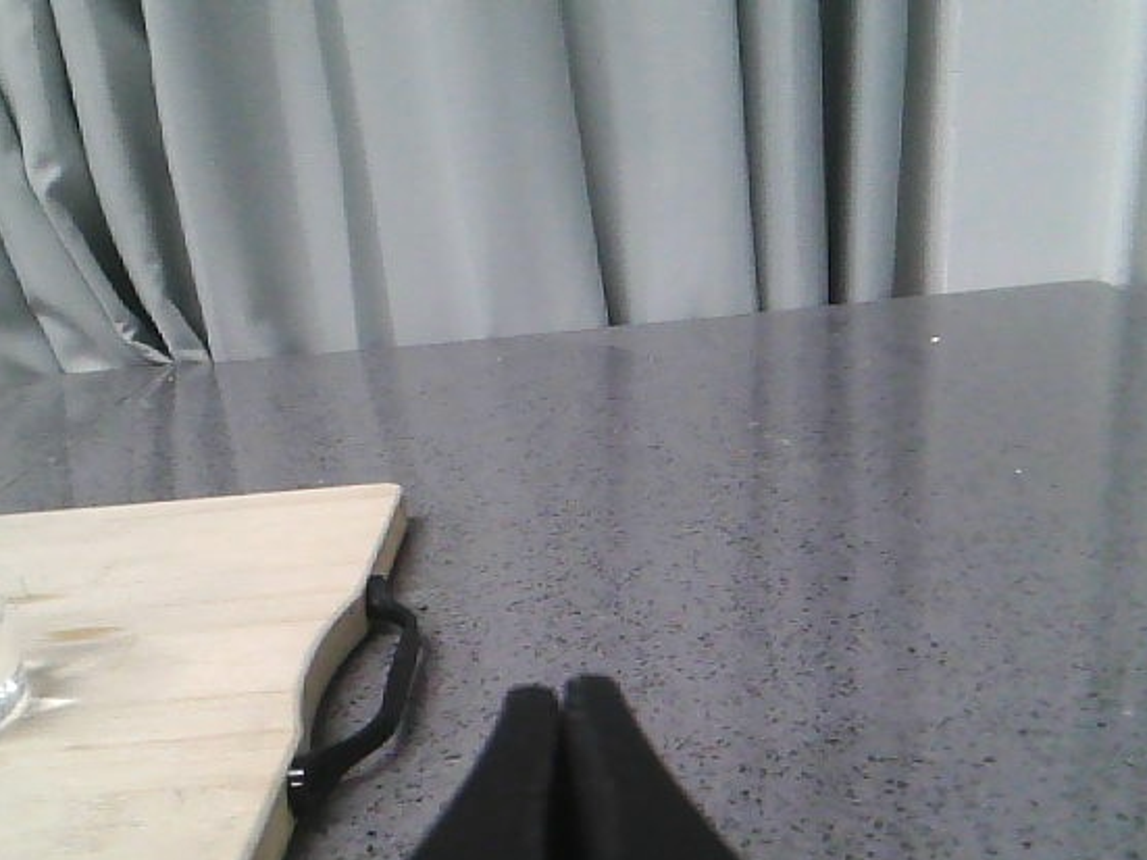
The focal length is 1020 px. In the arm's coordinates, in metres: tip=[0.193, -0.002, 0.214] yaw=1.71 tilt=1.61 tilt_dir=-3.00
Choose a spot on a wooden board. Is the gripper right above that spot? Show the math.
Wooden board: pixel (90, 854)
Going straight down, the gripper lands: below the image
Gap right in the image ≈ -0.118 m
Gap up in the image ≈ 0.089 m
Image right, in the arm's axes = (cos(yaw), sin(yaw)) = (cos(1.71), sin(1.71)) = (-0.139, 0.990)
Image up, in the arm's axes = (-sin(yaw), cos(yaw)) = (-0.990, -0.139)
Move = gap right × image right + gap up × image up = -0.118 × (-0.139, 0.990) + 0.089 × (-0.990, -0.139) = (-0.072, -0.129) m
Target = tip + move = (0.193, -0.002) + (-0.072, -0.129) = (0.121, -0.131) m
Distance to move = √((-0.072)² + (-0.129)²) = 0.148 m
Lined up (within 0.02 m)? 0.148 ≥ 0.02, so no
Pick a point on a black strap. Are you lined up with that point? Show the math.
Black strap: pixel (317, 771)
Going straight down, the gripper lands: below the image
Gap right in the image ≈ -0.076 m
Gap up in the image ≈ 0.121 m
Image right, in the arm's axes = (cos(yaw), sin(yaw)) = (cos(1.71), sin(1.71)) = (-0.139, 0.990)
Image up, in the arm's axes = (-sin(yaw), cos(yaw)) = (-0.990, -0.139)
Move = gap right × image right + gap up × image up = -0.076 × (-0.139, 0.990) + 0.121 × (-0.990, -0.139) = (-0.109, -0.092) m
Target = tip + move = (0.193, -0.002) + (-0.109, -0.092) = (0.084, -0.094) m
Distance to move = √((-0.109)² + (-0.092)²) = 0.143 m
Lined up (within 0.02 m)? 0.143 ≥ 0.02, so no
